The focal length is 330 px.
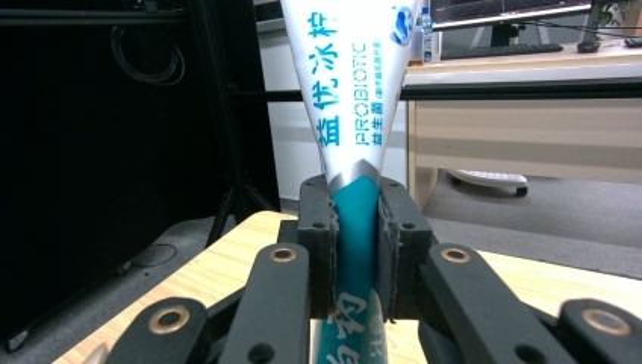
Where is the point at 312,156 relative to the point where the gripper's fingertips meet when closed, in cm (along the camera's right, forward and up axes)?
(-4.6, 147.7, 12.6)

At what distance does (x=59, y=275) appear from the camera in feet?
3.607

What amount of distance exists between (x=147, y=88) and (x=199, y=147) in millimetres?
321

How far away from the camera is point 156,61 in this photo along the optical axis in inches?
48.23

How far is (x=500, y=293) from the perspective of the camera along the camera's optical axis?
0.058m

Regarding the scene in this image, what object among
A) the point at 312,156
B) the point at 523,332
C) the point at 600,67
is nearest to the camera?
the point at 523,332

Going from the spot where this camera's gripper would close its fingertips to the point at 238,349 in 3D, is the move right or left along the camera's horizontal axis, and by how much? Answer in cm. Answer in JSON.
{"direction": "left", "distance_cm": 2.0}

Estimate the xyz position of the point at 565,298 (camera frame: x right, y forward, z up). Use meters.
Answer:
(0.260, 0.346, -0.123)

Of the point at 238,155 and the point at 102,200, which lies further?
the point at 238,155

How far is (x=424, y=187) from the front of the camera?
1.646 metres

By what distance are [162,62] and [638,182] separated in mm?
1713

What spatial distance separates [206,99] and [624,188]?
2088 millimetres

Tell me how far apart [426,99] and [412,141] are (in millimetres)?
393

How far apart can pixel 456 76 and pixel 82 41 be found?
3.946 ft

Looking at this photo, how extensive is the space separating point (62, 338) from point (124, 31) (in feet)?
3.475

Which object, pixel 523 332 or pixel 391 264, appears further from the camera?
pixel 391 264

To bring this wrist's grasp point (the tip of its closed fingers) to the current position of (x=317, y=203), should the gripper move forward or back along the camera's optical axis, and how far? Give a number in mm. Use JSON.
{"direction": "back", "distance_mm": 25}

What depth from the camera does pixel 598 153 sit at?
1.096m

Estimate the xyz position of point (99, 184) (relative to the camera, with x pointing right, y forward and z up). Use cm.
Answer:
(-77.6, 114.6, -0.9)

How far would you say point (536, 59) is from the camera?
1103 millimetres

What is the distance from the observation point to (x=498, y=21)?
139.3 centimetres

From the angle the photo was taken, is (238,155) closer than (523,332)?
No

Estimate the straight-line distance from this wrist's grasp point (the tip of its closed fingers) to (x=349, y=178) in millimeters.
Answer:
23

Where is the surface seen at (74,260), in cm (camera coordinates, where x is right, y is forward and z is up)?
(-85.1, 113.2, -27.1)

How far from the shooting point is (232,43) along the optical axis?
133.4 centimetres

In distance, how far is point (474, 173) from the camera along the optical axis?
176.2cm

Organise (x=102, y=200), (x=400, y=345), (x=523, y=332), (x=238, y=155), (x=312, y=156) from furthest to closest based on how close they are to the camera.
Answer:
(x=312, y=156) → (x=238, y=155) → (x=102, y=200) → (x=400, y=345) → (x=523, y=332)
